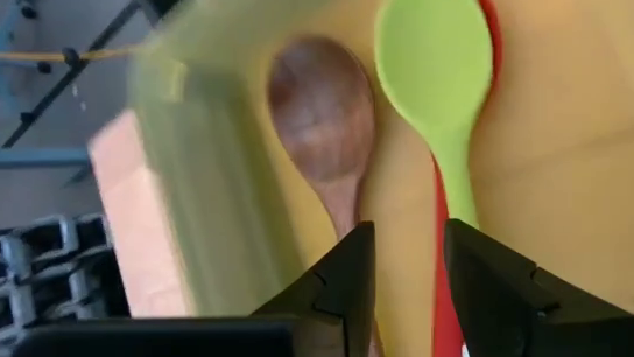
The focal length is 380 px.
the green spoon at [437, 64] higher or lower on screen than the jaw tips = higher
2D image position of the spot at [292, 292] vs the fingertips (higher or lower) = lower
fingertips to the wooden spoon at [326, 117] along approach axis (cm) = 8.5
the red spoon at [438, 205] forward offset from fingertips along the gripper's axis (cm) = 5.7
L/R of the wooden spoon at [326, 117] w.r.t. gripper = left
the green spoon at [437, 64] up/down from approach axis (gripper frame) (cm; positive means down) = -4.2
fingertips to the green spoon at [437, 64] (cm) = 7.7
